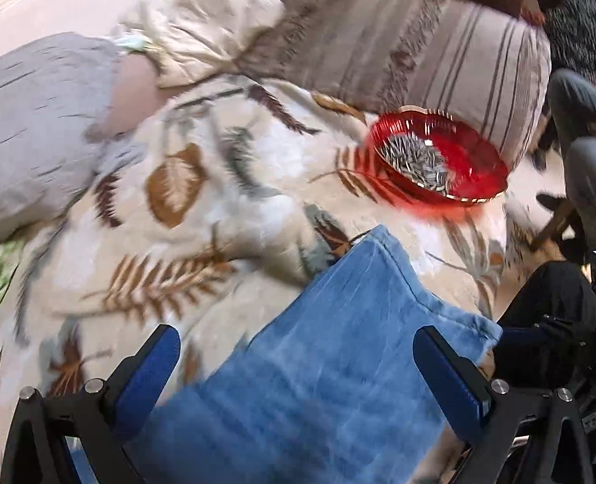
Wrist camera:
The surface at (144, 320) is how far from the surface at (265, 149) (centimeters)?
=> About 28.6 centimetres, straight-line.
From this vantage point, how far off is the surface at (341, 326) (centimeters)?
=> Its depth is about 20.2 centimetres.
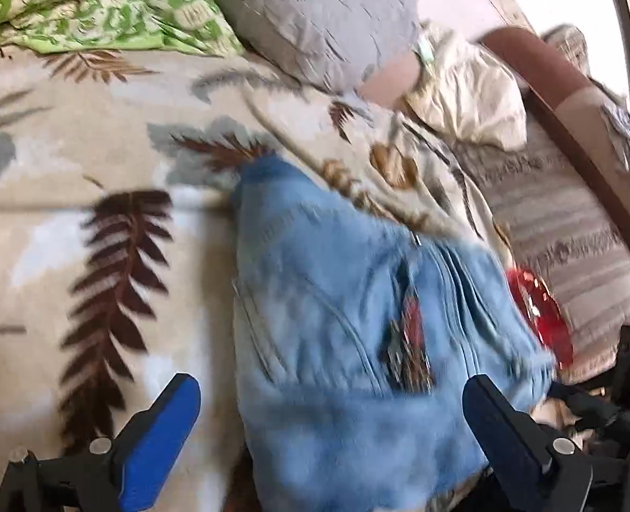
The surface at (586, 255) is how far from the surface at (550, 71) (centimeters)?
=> About 62.2 centimetres, straight-line.
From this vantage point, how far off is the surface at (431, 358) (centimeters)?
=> Its depth is about 15.9 centimetres.
